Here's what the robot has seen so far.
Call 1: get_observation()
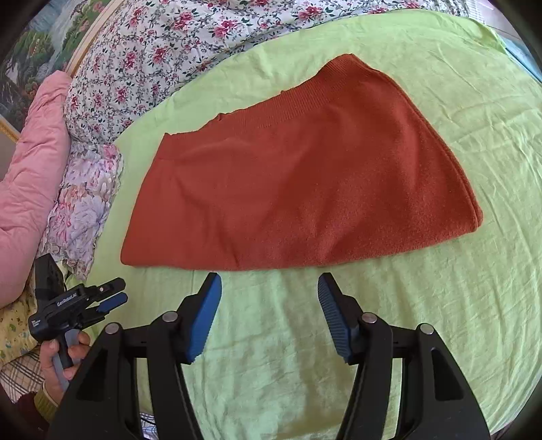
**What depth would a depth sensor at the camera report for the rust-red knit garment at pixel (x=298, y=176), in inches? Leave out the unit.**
8.8

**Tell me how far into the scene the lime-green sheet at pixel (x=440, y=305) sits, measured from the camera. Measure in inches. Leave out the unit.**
4.1

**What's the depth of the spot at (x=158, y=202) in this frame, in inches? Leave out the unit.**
11.7

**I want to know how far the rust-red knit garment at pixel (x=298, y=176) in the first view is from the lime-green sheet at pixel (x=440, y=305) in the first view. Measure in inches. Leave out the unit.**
7.3

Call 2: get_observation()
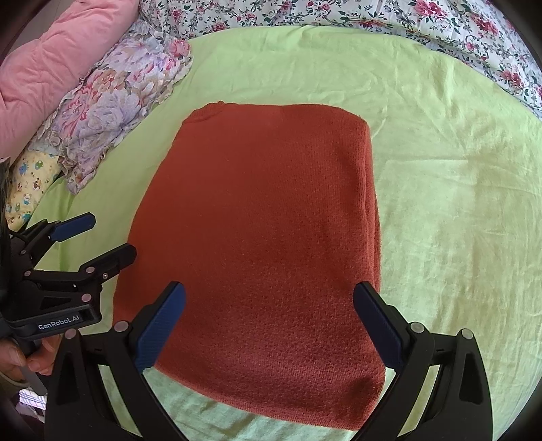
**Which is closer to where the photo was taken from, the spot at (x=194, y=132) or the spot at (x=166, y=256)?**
spot at (x=166, y=256)

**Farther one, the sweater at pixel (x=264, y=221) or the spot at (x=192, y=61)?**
spot at (x=192, y=61)

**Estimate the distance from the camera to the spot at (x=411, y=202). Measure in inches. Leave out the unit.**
6.6

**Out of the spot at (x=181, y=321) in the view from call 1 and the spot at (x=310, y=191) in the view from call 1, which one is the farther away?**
spot at (x=310, y=191) in the view from call 1

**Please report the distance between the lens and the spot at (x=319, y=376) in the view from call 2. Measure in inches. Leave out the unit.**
4.0

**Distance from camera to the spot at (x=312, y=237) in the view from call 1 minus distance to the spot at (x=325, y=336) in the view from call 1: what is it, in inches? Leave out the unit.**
1.2

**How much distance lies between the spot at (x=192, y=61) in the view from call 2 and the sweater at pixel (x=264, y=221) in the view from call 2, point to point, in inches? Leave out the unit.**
17.3

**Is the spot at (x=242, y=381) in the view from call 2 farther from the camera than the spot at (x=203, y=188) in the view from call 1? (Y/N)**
N

